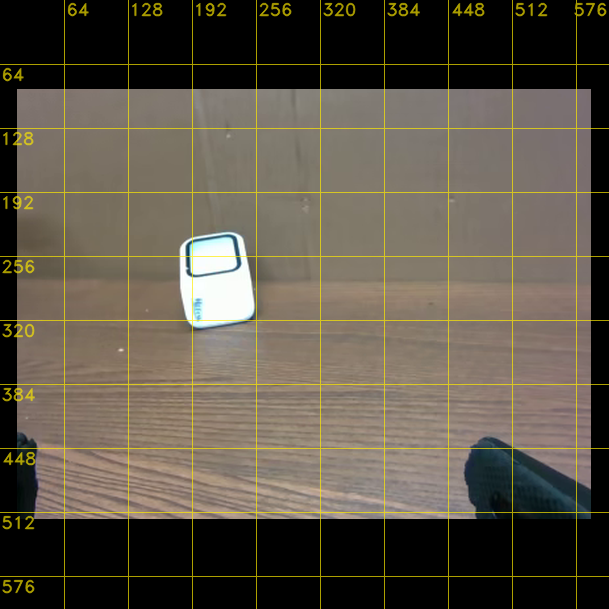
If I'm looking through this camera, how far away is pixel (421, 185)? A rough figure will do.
563 millimetres.
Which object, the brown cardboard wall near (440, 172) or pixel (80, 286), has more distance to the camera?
Pixel (80, 286).
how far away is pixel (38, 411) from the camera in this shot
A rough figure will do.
412 millimetres.
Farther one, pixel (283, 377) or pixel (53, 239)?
Pixel (53, 239).
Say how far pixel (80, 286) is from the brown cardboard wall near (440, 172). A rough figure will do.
608 millimetres.
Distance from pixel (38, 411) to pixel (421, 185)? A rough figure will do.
519 millimetres.
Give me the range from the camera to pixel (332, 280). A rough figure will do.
651 millimetres.
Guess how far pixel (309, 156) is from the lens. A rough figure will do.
580 millimetres.
